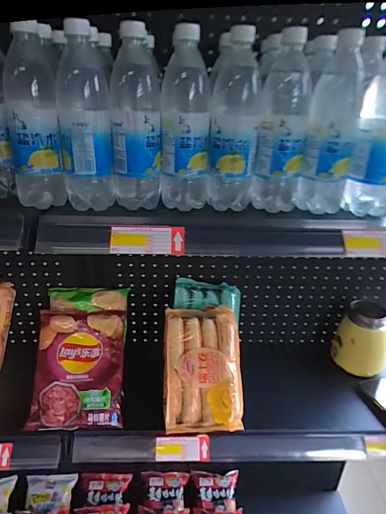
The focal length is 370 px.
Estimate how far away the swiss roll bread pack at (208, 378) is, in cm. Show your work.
Edge pixels: (199, 309), (204, 433)
Real span ~ 22.5 cm
Span in pixels = sqrt((204 - 199)**2 + (433 - 309)**2) = 124 px
Distance = focal length * real span / span in pixels = 370 * 22.5 / 124 = 67.1 cm
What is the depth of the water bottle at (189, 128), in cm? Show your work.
Edge pixels: (186, 22), (185, 211)
Real span ~ 26.2 cm
Span in pixels = sqrt((186 - 185)**2 + (211 - 22)**2) = 189 px
Distance = focal length * real span / span in pixels = 370 * 26.2 / 189 = 51.3 cm
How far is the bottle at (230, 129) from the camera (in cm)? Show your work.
Edge pixels: (240, 24), (230, 210)
Real span ~ 25.6 cm
Span in pixels = sqrt((240 - 230)**2 + (210 - 24)**2) = 186 px
Distance = focal length * real span / span in pixels = 370 * 25.6 / 186 = 50.9 cm
